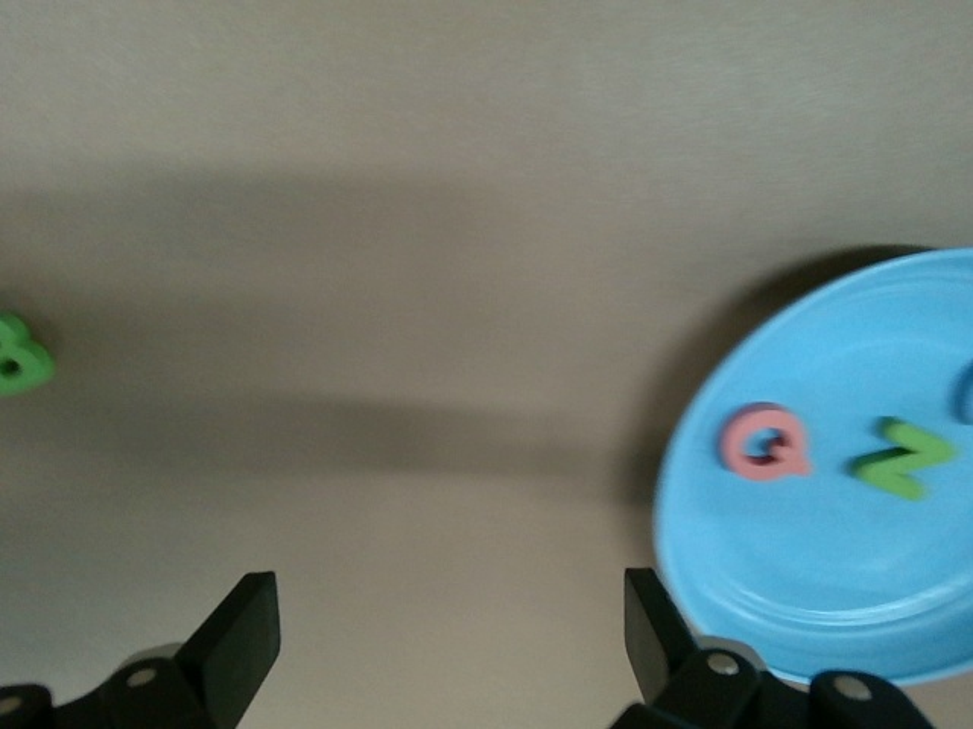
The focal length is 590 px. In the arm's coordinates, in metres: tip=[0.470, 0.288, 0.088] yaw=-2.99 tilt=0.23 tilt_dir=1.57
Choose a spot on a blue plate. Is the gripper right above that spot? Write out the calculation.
Blue plate: at (823, 568)
Going straight down, the gripper lands at: (469, 436)
Error right in the picture ≈ 0.160 m
Error up in the picture ≈ -0.066 m
Picture right, in the arm's axes = (cos(yaw), sin(yaw)) = (cos(-2.99), sin(-2.99)) = (-0.989, -0.151)
Picture up, in the arm's axes = (-sin(yaw), cos(yaw)) = (0.151, -0.989)
Move = error right * picture right + error up * picture up = 0.160 * (-0.989, -0.151) + (-0.066) * (0.151, -0.989) = (-0.168, 0.041) m
Target = tip + move = (0.470, 0.288) + (-0.168, 0.041) = (0.302, 0.329) m
Distance to move = sqrt((-0.168)^2 + 0.041^2) = 0.173 m
Lined up (within 0.02 m)? 0.173 >= 0.02, so no
